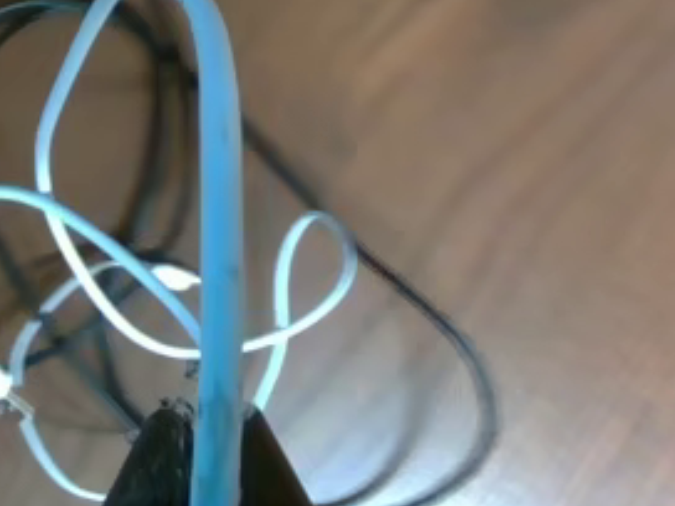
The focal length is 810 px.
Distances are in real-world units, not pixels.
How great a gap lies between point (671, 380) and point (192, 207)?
9.37 inches

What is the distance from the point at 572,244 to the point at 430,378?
9.0cm

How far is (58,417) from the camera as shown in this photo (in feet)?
1.11

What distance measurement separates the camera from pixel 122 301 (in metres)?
0.34

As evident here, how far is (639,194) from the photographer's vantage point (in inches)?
15.81

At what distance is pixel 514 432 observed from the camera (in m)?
0.39

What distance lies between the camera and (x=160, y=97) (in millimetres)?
342

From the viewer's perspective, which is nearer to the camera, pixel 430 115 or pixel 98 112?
pixel 98 112

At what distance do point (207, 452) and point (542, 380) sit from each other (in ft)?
1.10

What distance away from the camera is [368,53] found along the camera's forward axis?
14.35 inches

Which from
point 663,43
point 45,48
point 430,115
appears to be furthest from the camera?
point 663,43

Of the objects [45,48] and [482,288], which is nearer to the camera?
[45,48]

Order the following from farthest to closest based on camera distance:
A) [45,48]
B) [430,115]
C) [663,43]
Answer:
[663,43] > [430,115] > [45,48]

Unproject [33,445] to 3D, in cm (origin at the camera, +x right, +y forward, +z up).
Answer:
(-13.2, 33.8, -8.4)

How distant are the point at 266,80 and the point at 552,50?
0.13 meters

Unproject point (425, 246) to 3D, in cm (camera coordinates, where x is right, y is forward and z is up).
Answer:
(3.8, 37.7, 0.3)

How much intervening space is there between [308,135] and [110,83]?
91 mm

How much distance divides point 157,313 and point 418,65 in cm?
16.1

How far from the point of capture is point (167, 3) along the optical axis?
13.39 inches

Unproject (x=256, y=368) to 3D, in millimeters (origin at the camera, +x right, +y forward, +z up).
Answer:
(-37, 360, -51)

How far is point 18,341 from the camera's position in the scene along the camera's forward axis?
333 mm

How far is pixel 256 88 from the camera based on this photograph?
35.2 cm

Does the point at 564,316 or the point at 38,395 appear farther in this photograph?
the point at 564,316
